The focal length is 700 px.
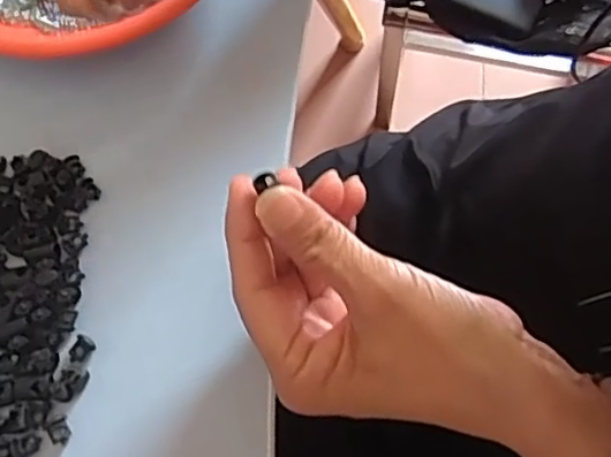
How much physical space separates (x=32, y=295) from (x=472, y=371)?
193 mm

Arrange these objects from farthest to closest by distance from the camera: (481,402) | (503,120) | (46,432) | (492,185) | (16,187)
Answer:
(503,120), (492,185), (16,187), (46,432), (481,402)

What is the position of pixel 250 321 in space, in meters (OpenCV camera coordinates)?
(-0.020, 0.034, 0.268)

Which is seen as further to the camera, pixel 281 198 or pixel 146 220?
pixel 146 220

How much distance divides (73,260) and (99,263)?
0.012 meters

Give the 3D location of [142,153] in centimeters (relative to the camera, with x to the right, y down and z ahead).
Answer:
(-8.0, -3.7, 34.2)

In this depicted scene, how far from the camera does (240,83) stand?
0.353m

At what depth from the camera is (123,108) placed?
348mm

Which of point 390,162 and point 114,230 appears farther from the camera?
point 390,162

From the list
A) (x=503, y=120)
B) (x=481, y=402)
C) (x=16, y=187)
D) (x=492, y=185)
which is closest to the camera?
(x=481, y=402)

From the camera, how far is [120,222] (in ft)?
1.100

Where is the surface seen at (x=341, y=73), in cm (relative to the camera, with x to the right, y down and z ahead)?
(5.7, -24.5, 108.4)

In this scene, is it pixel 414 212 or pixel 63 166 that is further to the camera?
pixel 414 212

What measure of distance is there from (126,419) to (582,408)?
0.601ft

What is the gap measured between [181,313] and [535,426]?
0.155m

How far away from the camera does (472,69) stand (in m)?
0.997

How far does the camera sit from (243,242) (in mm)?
267

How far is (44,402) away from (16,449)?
0.067 feet

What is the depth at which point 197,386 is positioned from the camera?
31.2cm

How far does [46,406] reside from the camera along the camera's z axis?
1.011 ft

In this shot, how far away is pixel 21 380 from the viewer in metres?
0.310

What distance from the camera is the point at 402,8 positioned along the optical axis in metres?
0.777

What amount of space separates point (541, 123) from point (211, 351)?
266mm
